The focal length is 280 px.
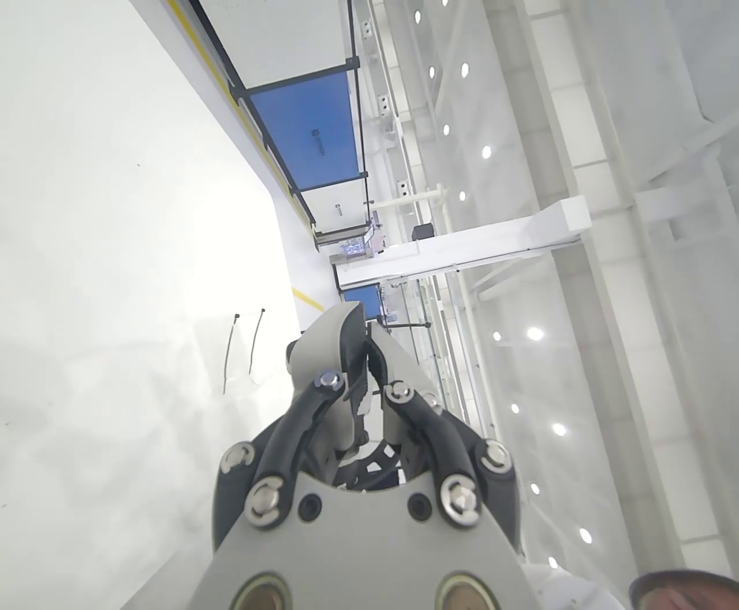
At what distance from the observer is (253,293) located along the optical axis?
18.66 inches

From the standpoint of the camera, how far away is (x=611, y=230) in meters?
3.802

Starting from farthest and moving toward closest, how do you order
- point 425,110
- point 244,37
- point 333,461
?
point 425,110 > point 244,37 > point 333,461

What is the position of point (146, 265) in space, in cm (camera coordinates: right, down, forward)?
(-21.7, -5.7, 25.7)

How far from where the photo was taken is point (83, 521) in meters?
0.158

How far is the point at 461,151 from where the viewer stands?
19.168 ft

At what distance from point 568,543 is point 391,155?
9.120m

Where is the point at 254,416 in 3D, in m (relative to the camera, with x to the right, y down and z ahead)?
(-0.166, 0.142, 0.392)

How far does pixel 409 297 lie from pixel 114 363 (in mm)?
6530

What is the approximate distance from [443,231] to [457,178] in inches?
48.69

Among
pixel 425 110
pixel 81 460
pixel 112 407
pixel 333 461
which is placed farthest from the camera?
pixel 425 110

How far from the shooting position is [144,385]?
0.742 ft

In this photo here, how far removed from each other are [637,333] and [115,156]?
211.51 inches

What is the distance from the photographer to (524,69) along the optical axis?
4.073m

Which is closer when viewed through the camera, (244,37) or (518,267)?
(244,37)

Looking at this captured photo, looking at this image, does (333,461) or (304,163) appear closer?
(333,461)

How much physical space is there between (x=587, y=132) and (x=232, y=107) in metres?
4.799

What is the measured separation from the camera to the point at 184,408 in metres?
0.265

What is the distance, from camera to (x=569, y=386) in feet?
14.953

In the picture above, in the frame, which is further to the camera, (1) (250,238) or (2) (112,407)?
(1) (250,238)

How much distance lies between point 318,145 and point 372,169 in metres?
3.172

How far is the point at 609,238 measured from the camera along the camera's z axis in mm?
3800

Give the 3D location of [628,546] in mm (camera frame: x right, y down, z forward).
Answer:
(4117, 3485, 3744)
